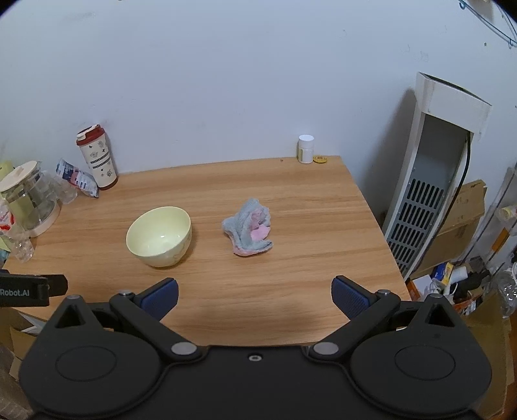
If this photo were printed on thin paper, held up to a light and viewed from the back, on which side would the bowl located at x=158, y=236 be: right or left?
right
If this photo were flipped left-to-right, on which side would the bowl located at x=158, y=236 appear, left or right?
right
